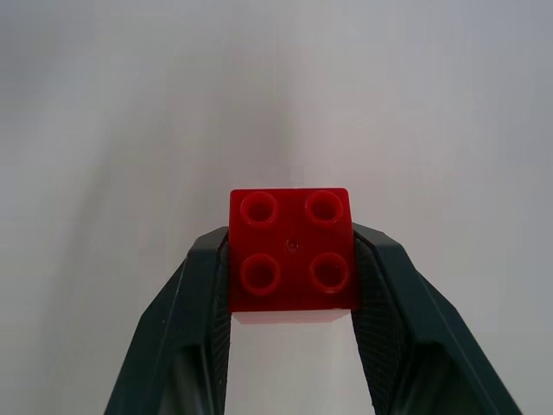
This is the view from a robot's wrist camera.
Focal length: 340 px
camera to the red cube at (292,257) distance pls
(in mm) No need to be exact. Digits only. 82
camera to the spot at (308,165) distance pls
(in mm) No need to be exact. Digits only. 196
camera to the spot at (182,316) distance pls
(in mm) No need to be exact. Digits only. 61
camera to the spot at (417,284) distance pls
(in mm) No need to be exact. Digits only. 65
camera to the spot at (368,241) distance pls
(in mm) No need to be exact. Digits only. 78
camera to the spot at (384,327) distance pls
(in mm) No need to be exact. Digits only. 65
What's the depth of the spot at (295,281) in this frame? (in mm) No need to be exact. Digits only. 80
